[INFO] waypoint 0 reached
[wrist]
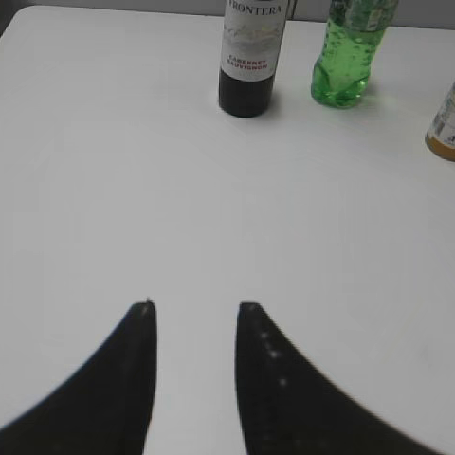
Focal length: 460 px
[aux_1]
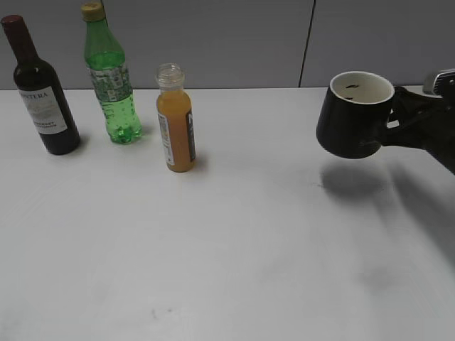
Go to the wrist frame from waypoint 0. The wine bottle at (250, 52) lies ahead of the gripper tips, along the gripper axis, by 39.4 cm.
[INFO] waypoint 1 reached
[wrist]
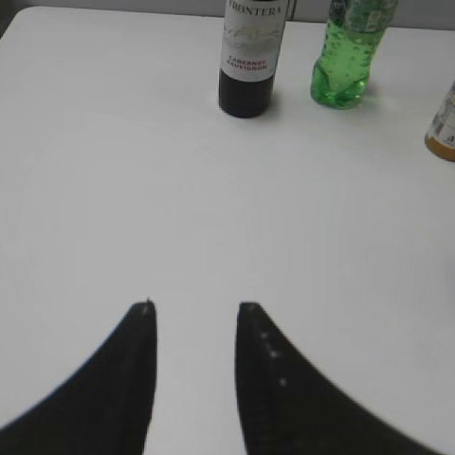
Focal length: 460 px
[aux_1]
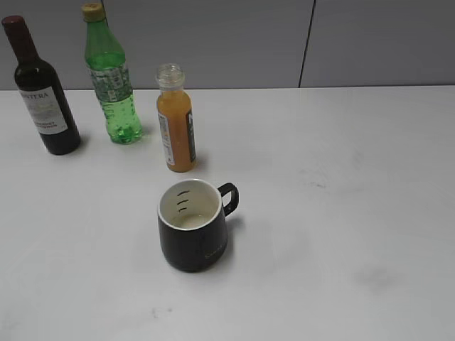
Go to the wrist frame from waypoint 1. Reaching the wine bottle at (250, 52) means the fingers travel 5.8 cm right, 6.1 cm up and 39.4 cm forward.
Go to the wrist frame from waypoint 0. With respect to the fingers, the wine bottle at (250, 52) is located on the right.
